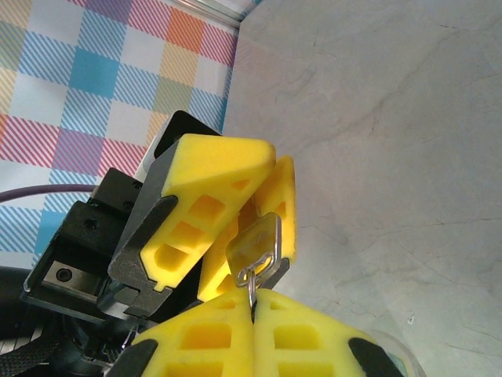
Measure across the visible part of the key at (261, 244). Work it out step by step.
Actual size ≈ 2.8 cm
Edge pixels: (236, 285), (279, 216)
Apparent size = √((279 - 236)² + (285 - 216)²) = 81 px
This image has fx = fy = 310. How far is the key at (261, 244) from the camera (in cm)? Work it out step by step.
Distance = focal length · actual size / apparent size = 310 · 2.8 / 81 = 10.7 cm
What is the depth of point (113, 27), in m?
0.69
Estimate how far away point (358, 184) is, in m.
0.36
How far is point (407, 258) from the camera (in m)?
0.29
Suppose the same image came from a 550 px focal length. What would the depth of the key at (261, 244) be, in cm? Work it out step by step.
Distance = focal length · actual size / apparent size = 550 · 2.8 / 81 = 19.0 cm
